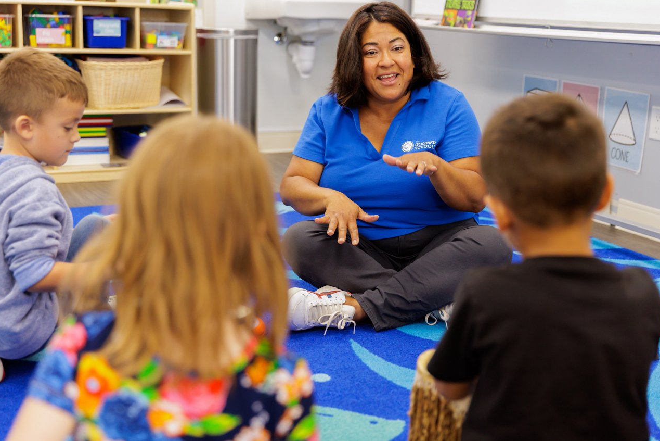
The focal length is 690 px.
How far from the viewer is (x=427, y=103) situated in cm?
169

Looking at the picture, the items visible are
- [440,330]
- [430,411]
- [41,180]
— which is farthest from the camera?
[440,330]

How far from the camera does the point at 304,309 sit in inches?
60.1

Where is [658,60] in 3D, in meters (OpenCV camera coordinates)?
(1.07, -0.52, 2.25)

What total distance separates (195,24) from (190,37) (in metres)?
0.39

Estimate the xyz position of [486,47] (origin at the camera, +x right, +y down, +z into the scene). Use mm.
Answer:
(686, -759, 3028)

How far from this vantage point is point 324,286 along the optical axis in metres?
1.68

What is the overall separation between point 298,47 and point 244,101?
41 centimetres

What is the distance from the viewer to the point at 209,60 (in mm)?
3439

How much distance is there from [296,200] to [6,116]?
665 millimetres

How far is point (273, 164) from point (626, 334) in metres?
2.80

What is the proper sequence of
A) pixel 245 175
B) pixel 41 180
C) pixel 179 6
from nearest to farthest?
pixel 245 175 < pixel 41 180 < pixel 179 6

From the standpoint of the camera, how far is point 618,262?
212cm

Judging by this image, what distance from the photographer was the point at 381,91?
167 cm

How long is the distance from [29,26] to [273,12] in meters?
1.09

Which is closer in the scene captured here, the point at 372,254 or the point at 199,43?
the point at 372,254

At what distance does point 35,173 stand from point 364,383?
2.36ft

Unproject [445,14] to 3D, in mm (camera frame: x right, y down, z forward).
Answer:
(499, -888, 2985)

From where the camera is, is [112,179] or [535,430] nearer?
[535,430]

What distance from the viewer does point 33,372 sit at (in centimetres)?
136

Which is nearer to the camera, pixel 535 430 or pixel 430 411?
pixel 535 430

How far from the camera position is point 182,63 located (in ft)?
10.7

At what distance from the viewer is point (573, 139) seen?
0.69m
